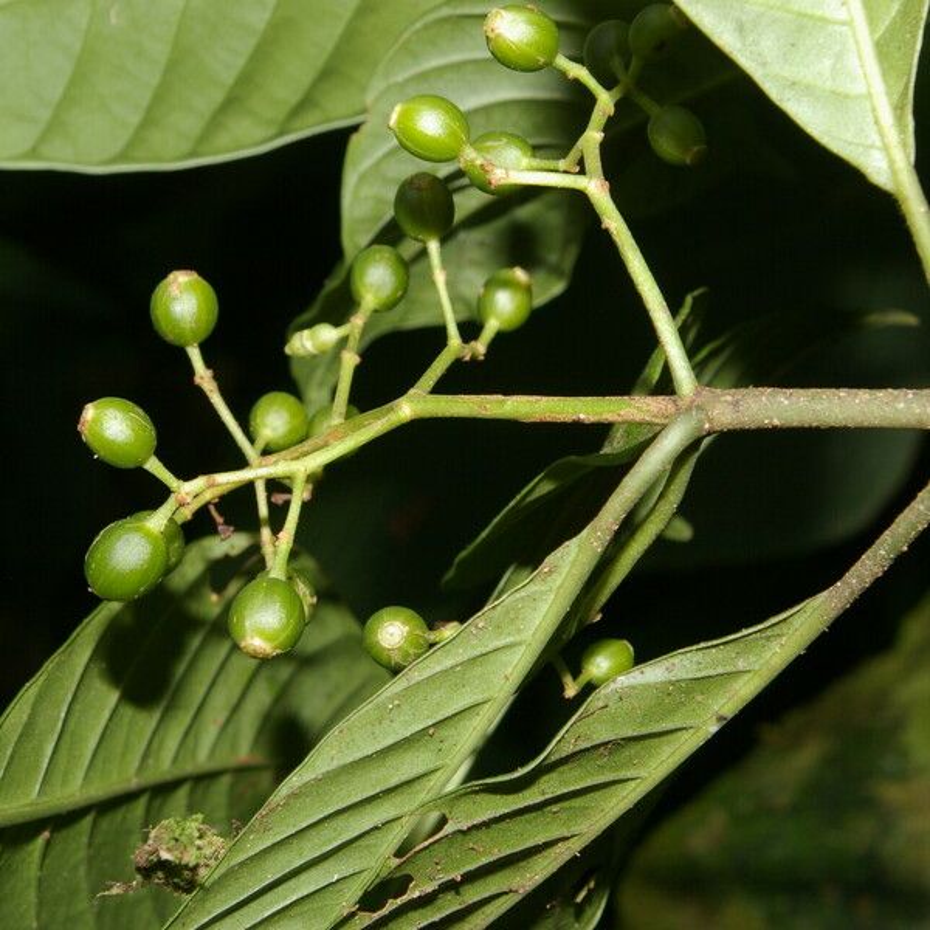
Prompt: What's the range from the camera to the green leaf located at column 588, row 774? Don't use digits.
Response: nineteen centimetres

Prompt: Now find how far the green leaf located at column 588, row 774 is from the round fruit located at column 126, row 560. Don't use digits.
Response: four centimetres

